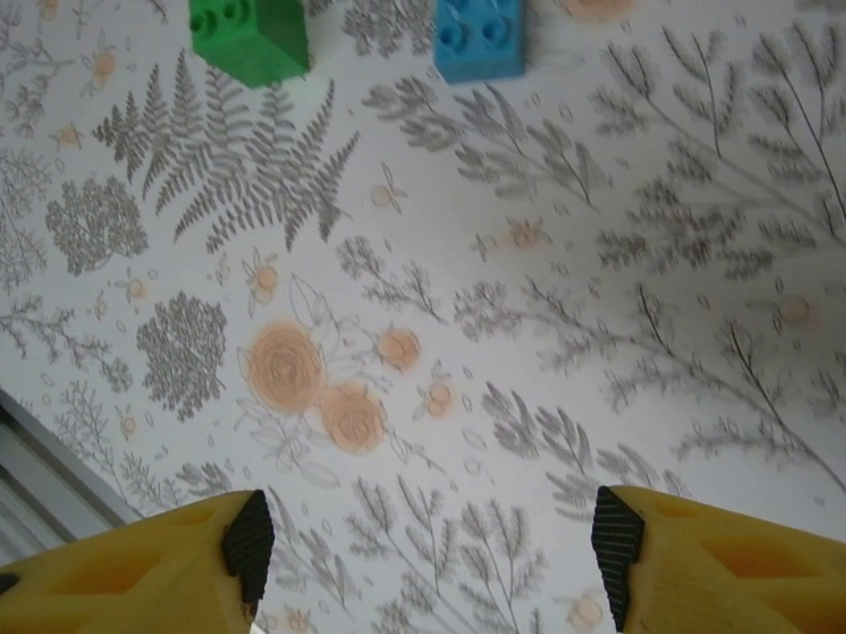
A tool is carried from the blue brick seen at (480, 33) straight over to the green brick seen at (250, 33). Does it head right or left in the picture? Left
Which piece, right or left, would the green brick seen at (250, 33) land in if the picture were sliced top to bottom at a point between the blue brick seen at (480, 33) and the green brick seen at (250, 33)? Left
